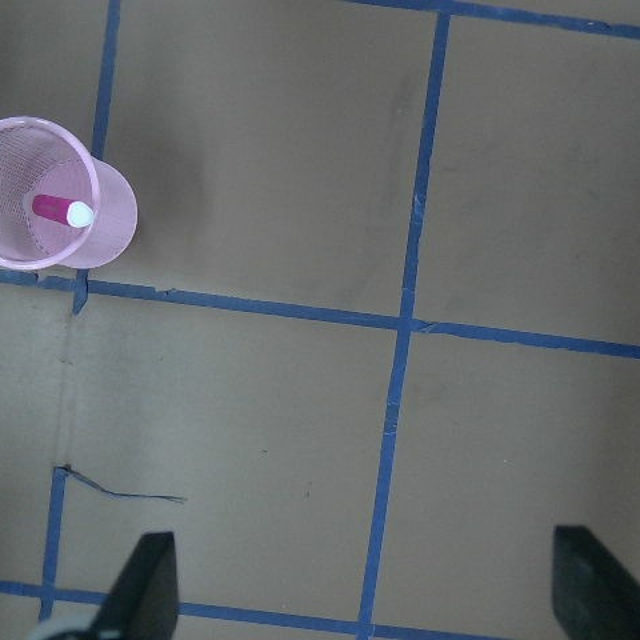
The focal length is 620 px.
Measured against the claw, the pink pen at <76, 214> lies left.
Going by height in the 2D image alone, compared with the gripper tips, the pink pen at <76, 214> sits higher.
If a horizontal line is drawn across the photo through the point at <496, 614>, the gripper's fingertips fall above it.
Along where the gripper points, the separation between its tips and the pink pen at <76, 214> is 7.8 in.
